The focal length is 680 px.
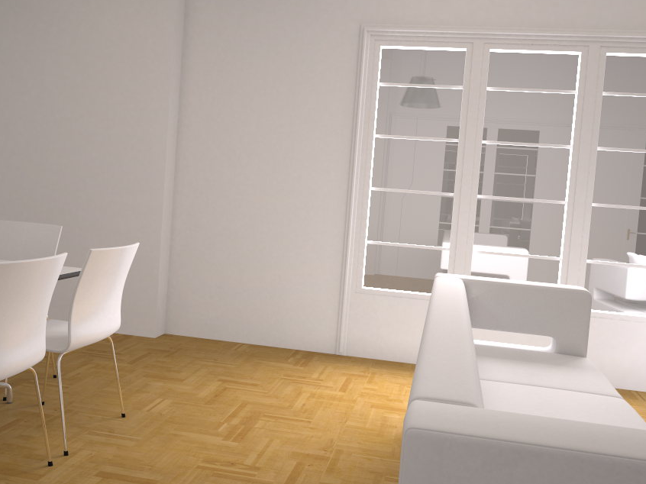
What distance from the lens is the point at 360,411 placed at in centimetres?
394

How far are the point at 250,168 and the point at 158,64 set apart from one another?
3.51 feet

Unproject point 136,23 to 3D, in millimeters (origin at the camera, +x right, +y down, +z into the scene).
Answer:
(-1455, -1705, 5215)

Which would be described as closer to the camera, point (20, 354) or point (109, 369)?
point (20, 354)

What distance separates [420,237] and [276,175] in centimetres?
121

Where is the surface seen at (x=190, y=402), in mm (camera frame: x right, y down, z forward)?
(-755, 914, 3870)

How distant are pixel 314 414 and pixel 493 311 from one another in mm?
1150

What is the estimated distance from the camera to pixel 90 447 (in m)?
3.13

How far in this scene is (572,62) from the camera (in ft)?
15.9

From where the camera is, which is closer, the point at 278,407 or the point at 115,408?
the point at 115,408

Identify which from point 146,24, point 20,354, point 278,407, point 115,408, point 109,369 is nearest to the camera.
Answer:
point 20,354

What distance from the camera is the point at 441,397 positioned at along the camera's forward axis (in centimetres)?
142

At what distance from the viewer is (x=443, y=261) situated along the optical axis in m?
5.12

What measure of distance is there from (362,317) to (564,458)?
4038 millimetres

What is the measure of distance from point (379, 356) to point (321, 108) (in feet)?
6.38

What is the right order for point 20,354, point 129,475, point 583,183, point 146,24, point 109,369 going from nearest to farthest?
point 20,354 → point 129,475 → point 109,369 → point 583,183 → point 146,24

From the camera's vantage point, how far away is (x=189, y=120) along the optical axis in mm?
5372

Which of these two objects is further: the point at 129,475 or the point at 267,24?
the point at 267,24

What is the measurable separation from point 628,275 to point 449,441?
4159 millimetres

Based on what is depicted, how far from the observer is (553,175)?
4.93 m

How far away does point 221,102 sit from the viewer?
531cm

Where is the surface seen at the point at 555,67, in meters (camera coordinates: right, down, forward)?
(1.68, -1.26, 4.88)

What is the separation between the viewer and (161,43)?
17.0ft
